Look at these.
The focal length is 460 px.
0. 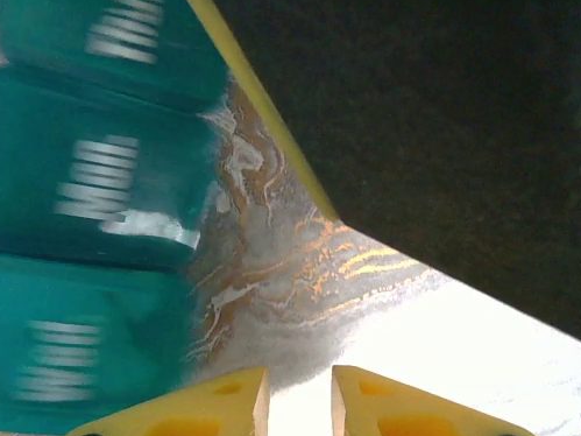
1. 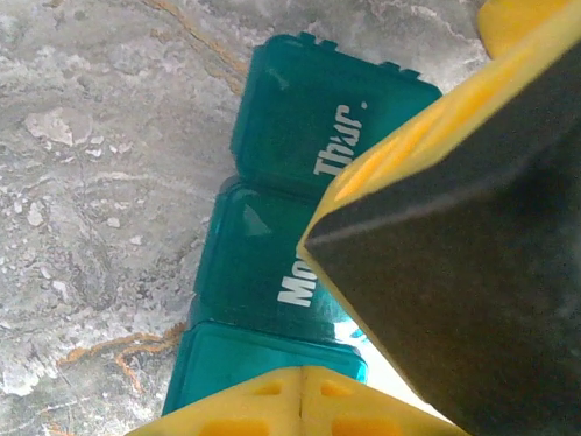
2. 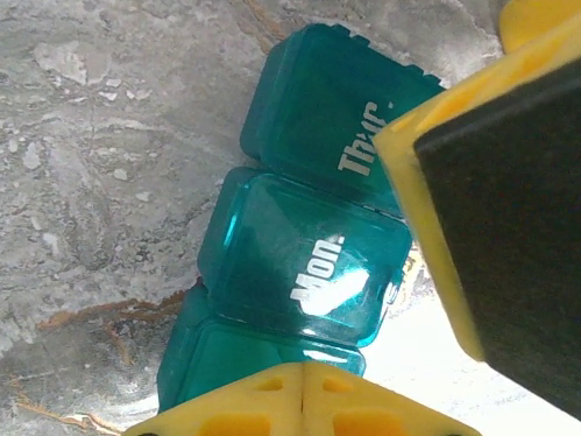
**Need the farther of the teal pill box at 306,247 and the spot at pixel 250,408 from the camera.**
The teal pill box at 306,247.

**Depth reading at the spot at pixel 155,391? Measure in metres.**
0.112 m.

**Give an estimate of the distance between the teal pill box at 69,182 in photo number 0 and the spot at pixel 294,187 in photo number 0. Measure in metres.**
0.050 m.

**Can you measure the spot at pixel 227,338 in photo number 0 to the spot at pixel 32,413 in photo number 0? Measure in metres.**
0.045 m.

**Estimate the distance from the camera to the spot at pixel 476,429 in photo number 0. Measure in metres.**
0.065 m.

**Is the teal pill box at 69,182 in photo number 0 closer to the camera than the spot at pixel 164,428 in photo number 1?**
No.

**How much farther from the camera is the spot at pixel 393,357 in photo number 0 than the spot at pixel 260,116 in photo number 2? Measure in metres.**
0.026 m.

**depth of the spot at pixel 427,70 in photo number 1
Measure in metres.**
0.113 m.

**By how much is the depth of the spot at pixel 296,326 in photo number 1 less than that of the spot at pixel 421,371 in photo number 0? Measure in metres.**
0.023 m.

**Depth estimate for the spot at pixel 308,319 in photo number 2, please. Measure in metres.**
0.094 m.

